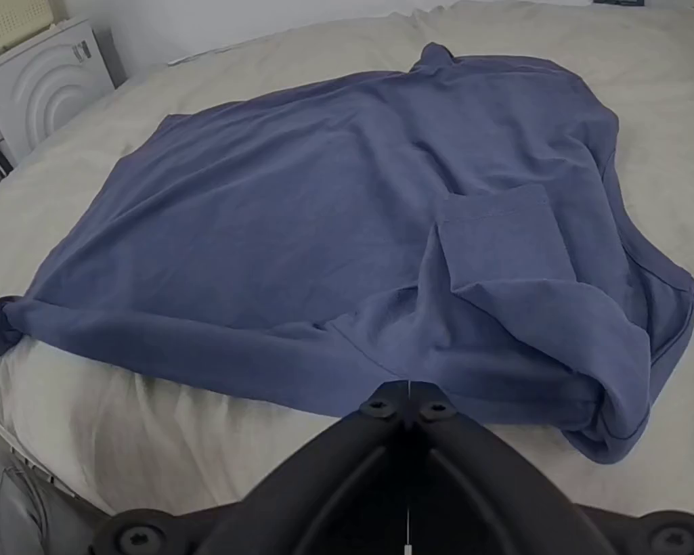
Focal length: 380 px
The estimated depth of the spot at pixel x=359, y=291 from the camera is 252 mm.
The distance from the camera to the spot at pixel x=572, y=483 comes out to 147 mm.
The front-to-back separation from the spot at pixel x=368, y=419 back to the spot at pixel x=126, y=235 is 271 mm.
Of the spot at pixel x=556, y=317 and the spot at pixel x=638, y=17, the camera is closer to the spot at pixel x=556, y=317.
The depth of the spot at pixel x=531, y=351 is 165 mm.
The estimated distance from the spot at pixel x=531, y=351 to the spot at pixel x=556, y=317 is 21 mm.
